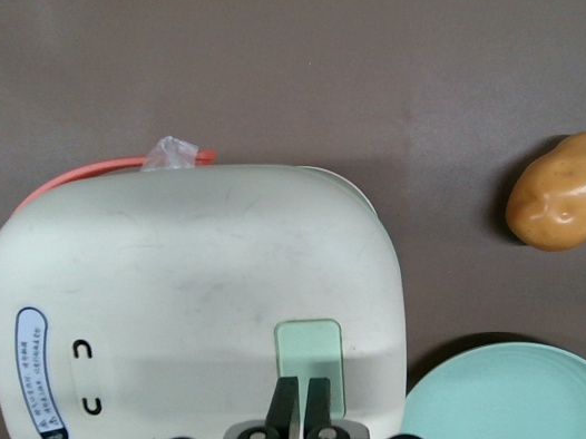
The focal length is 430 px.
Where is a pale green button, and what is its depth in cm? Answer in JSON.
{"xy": [309, 349], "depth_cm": 16.7}
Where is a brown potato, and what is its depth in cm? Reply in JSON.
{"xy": [573, 191], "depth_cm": 27.6}
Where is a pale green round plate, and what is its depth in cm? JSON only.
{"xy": [520, 426], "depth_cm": 35.8}
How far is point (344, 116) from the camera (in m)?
0.331
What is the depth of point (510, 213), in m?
0.304
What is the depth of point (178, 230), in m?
0.165
